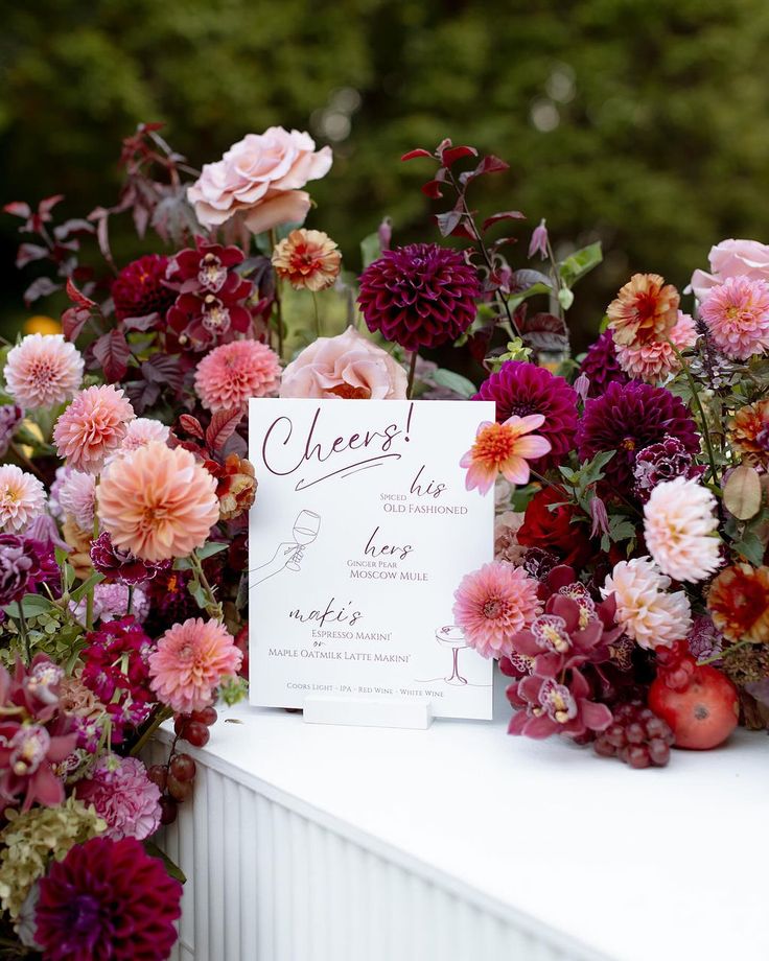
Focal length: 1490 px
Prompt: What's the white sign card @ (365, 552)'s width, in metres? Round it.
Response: 0.2 m

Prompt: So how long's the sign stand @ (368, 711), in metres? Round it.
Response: 0.1 m

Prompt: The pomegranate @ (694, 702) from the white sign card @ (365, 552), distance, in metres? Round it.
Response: 0.3 m

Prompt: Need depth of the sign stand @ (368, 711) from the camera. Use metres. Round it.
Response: 1.2 m

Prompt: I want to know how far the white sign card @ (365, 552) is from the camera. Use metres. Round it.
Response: 1.2 m

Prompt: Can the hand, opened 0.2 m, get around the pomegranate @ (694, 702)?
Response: yes

